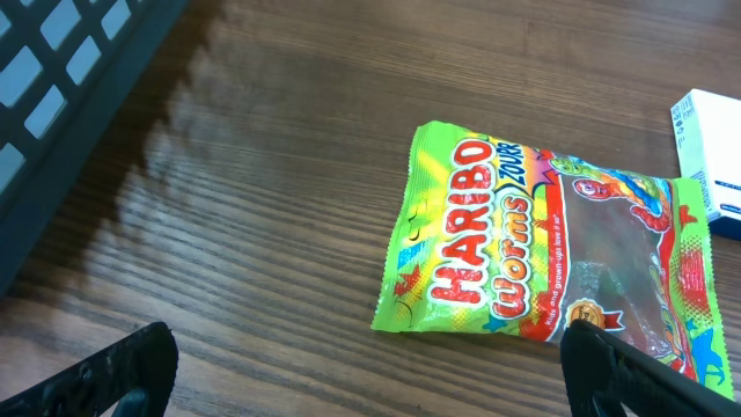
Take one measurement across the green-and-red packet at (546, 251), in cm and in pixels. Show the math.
Actual size ~ 17.7 cm
Edge pixels: (396, 223), (714, 284)
Size in pixels = sqrt((714 - 396)**2 + (284 - 223)**2) = 324 px
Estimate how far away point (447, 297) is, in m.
0.18
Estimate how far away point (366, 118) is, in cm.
26.0
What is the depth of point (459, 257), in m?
0.19
